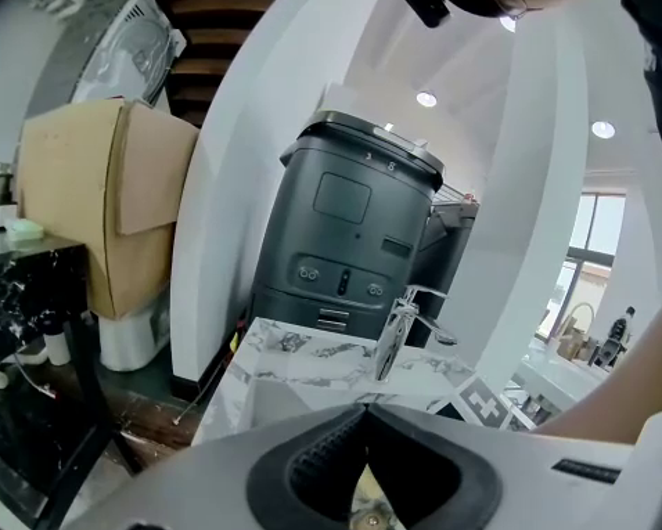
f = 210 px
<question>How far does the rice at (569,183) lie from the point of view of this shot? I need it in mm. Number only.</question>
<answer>No rice in this image</answer>
<question>Between the point at (399,372) and the point at (441,147), how far is it? I need it in mm. Number only.</question>
<answer>4959</answer>
<question>Is it the point at (313,422) or the point at (211,413) that's farther from the camera?</question>
<answer>point at (211,413)</answer>
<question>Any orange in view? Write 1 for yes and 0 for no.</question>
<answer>0</answer>
